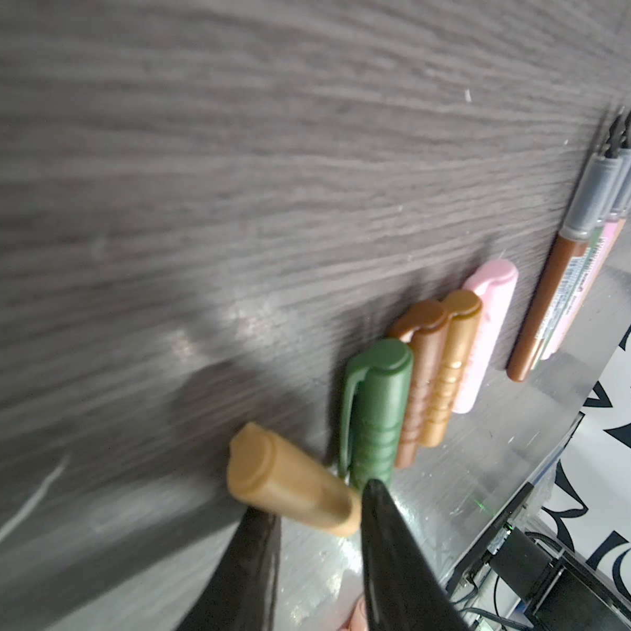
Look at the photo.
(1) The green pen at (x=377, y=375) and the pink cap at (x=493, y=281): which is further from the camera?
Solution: pink cap
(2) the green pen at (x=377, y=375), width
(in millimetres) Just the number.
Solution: 16
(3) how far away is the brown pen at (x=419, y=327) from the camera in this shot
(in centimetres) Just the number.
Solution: 9.5
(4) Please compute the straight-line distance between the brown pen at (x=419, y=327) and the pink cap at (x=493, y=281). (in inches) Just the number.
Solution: 1.3
